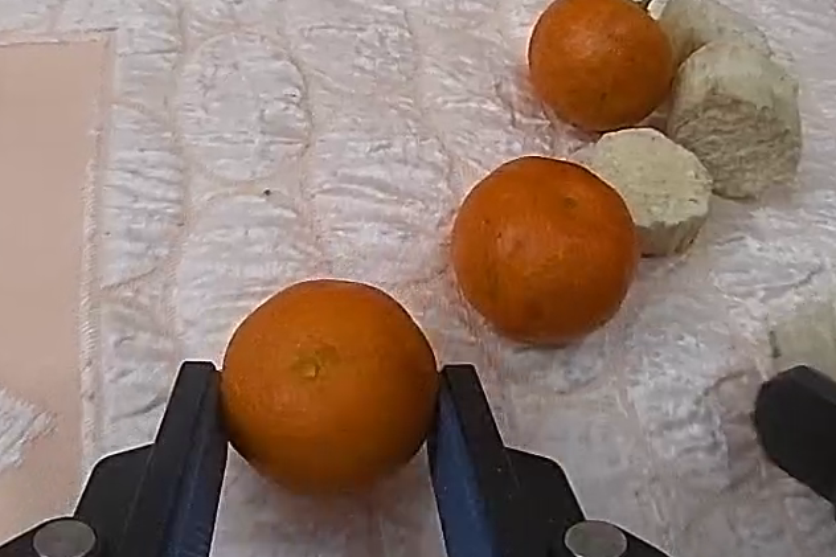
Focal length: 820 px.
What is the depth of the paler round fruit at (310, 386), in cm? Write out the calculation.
Actual size ≈ 3.1 cm
Edges: (220, 386), (437, 386)
Apparent size = 437 − 220 = 217 px
Depth = focal length × actual size / apparent size = 820 × 3.1 / 217 = 11.7 cm
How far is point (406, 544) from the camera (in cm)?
12.7
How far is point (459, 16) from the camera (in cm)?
20.1
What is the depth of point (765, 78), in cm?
15.8
